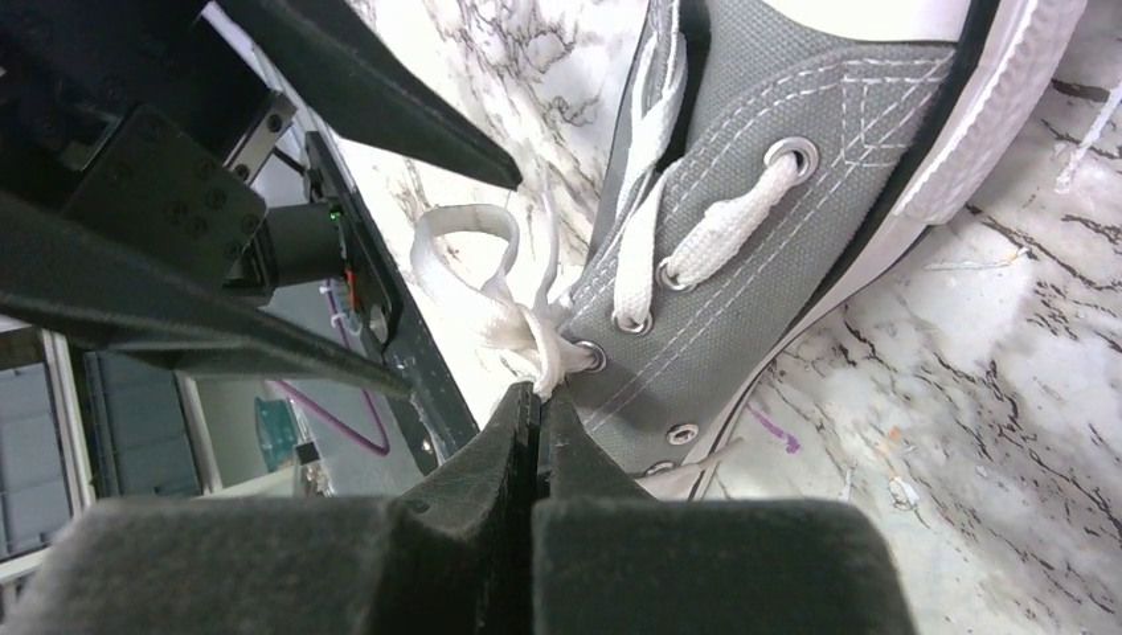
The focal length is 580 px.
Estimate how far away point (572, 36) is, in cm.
21.2
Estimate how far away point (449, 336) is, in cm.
36.2
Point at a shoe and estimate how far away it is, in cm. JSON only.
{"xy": [823, 115], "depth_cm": 10.1}
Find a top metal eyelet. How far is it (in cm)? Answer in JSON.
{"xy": [805, 151], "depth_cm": 10.4}
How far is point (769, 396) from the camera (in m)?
0.178
